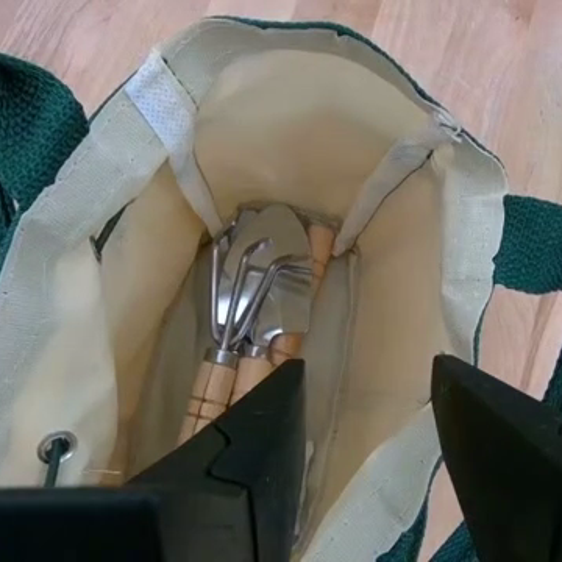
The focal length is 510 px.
Question: To head to the trowel at (270, 228), should the gardening bag at (49, 359) move down or up in the image?
Answer: up

Question: The gripper should back off from the small metal rake at (231, 297); which way should it move sideways?
Answer: right

Question: Which side of the gardening bag at (49, 359) is the trowel at (270, 228) on in the image, left or right?
Answer: right

Question: Taking the gardening bag at (49, 359) as the reference, is the trowel at (270, 228) closer or farther from the camera's point of view?
Answer: farther

Question: The small metal rake at (231, 297) is the goal; which way does the gardening bag at (49, 359) move relative to the camera: farther or closer?
Answer: farther

